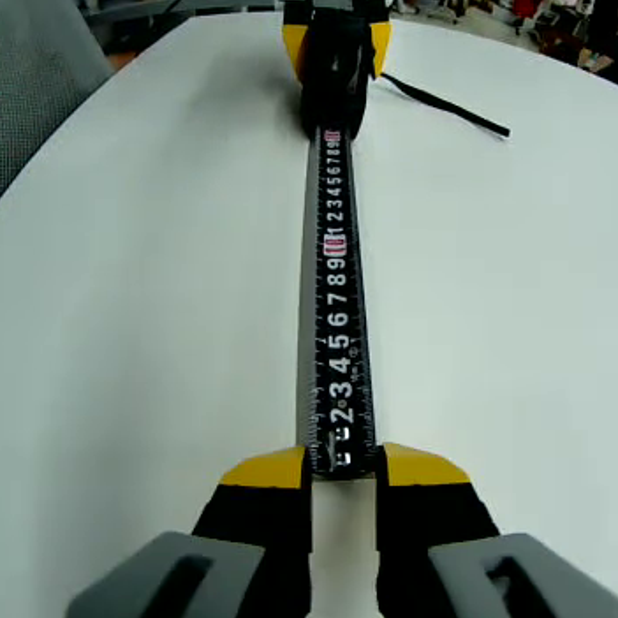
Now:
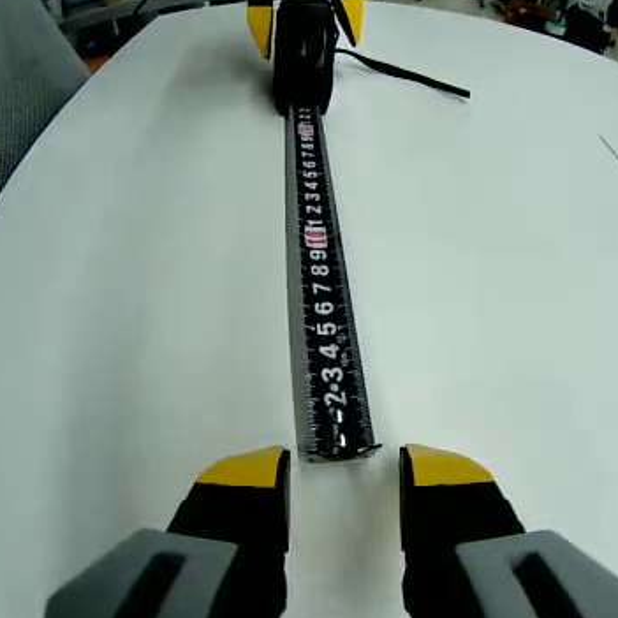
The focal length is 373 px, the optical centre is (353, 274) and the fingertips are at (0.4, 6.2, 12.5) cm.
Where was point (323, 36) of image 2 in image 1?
[357, 53]
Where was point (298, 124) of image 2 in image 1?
[324, 132]
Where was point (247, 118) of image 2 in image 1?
[273, 133]
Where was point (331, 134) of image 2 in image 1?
[360, 157]
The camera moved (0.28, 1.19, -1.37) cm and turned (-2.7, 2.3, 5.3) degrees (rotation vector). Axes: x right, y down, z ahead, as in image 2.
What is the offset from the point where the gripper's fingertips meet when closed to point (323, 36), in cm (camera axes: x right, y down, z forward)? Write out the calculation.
In image 1: (357, 53)
Lens distortion: too large to triangulate
Depth by eye ≈ 22.7 cm
Right of the camera ≈ -2.2 cm
Down from the camera ≈ -17.0 cm
Offset = (right, down, depth) - fingertips = (-2.2, -17.0, 22.7) - (0.4, 6.2, 12.5) = (-2.6, -23.2, 10.2) cm
Between the fingers? no
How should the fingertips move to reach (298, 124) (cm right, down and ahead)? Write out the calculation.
In image 1: (324, 132)
Lens distortion: small
Without the rotation = (324, 132) rotated by (2.7, -2.3, -5.3) degrees = (294, 115)
Parallax in y = 115 - 124 = -9 px, too small to triangulate
Depth by eye ≈ 24.3 cm
Right of the camera ≈ -3.9 cm
Down from the camera ≈ -10.4 cm
Offset = (right, down, depth) - fingertips = (-3.9, -10.4, 24.3) - (0.4, 6.2, 12.5) = (-4.3, -16.6, 11.8) cm
Between the fingers? no
